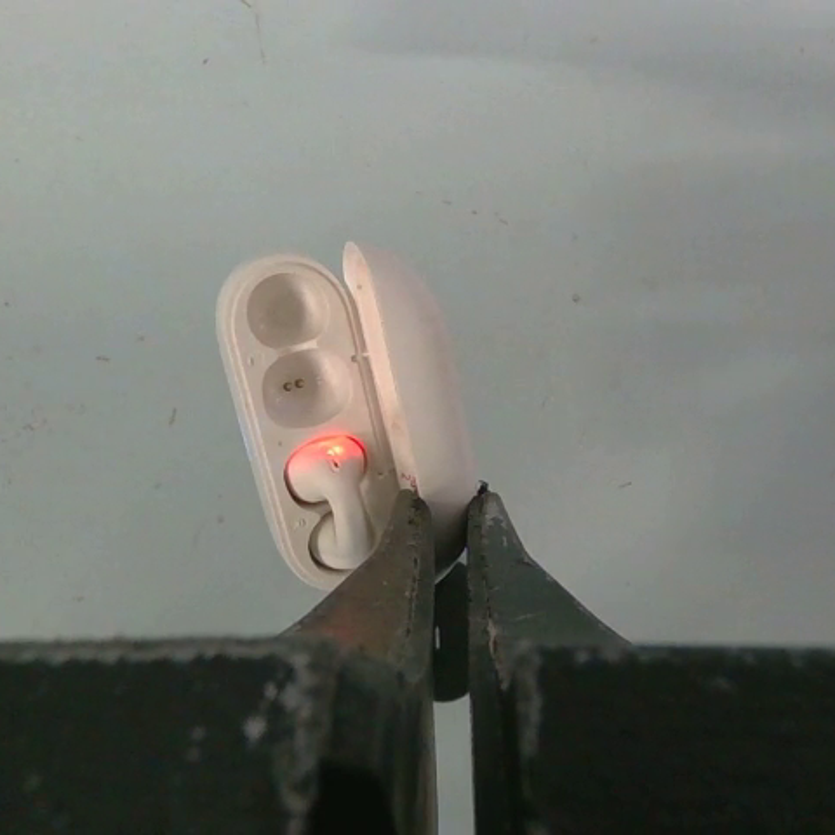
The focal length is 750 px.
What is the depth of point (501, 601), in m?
0.089
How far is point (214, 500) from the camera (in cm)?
33.3
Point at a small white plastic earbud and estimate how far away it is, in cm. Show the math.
Location: (329, 460)
Opposite edges: (324, 438), (332, 568)
Size in the image = √((332 − 324)² + (568 − 438)²) = 130 px
Real size ≈ 2.5 cm
Distance = focal length × real size / size in the image = 750 × 2.5 / 130 = 14.4 cm
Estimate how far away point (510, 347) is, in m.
0.389
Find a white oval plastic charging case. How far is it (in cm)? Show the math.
Location: (334, 352)
Opposite edges: (244, 435), (458, 389)
Size in the image = √((458 − 244)² + (435 − 389)²) = 219 px
Real size ≈ 4.1 cm
Distance = focal length × real size / size in the image = 750 × 4.1 / 219 = 14.0 cm
